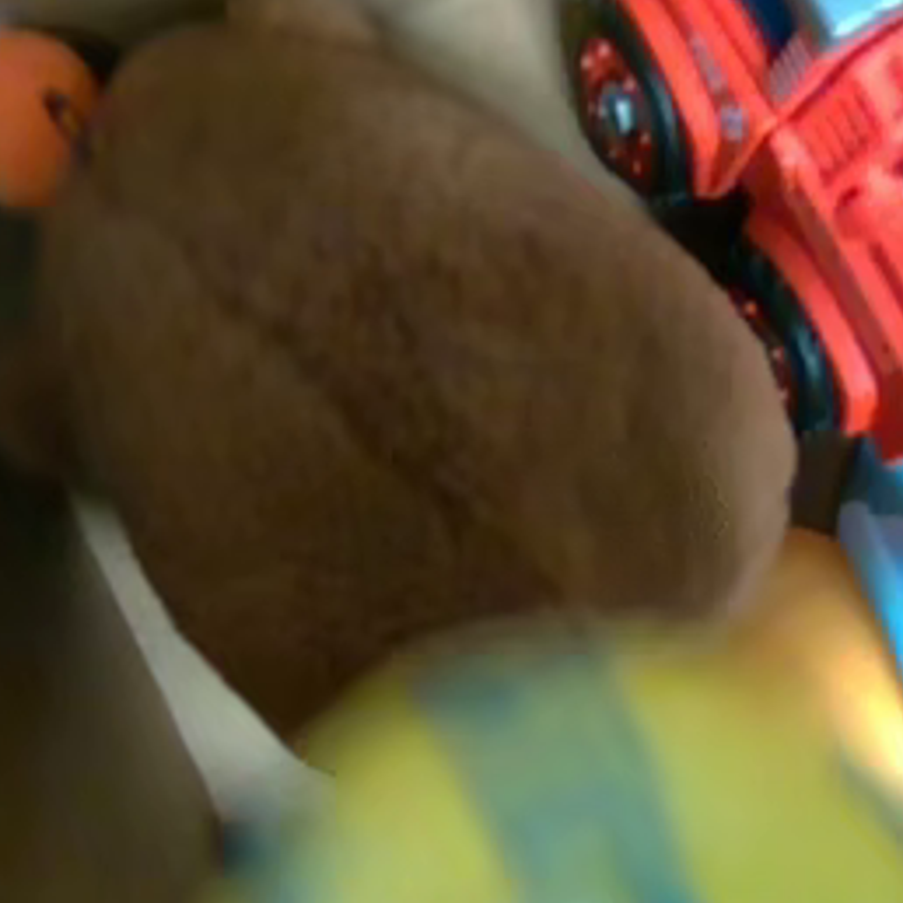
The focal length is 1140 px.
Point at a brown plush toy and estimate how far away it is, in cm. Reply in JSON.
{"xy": [390, 372], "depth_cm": 10.6}
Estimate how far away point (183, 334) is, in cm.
10.7
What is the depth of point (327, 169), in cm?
11.1
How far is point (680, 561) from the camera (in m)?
0.121
